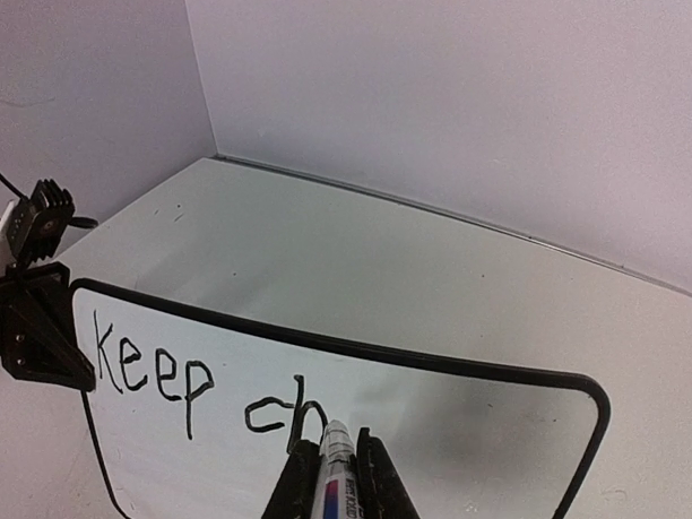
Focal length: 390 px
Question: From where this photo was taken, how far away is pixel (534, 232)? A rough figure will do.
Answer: about 54 cm

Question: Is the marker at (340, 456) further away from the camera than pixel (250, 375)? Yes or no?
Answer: no

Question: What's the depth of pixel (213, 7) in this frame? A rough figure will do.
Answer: about 61 cm

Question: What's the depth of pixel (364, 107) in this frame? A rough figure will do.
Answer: about 58 cm

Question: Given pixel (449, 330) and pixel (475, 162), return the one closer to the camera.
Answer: pixel (449, 330)

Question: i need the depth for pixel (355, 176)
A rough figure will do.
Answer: about 68 cm

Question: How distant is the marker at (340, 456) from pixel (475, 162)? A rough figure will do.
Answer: about 52 cm

